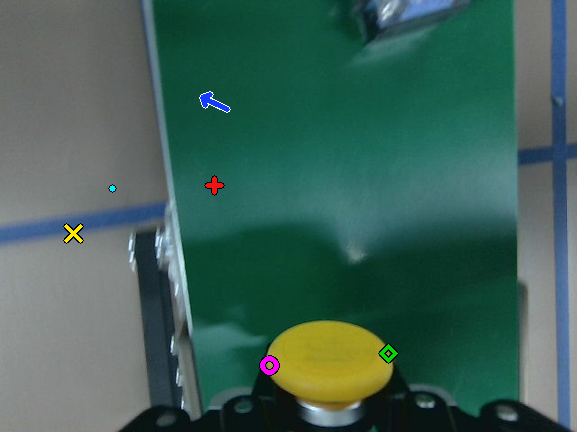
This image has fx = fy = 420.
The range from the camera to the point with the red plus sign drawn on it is seventeen centimetres.
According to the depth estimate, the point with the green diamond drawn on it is fourteen centimetres from the camera.
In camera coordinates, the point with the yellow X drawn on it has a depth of twenty-four centimetres.
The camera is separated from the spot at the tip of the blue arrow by sixteen centimetres.
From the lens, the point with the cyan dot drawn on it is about twenty-four centimetres away.
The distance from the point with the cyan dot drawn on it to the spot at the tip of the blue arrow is ten centimetres.
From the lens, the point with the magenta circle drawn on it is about fourteen centimetres away.
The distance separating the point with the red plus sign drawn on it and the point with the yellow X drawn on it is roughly twelve centimetres.
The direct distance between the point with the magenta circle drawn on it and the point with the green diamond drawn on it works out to four centimetres.
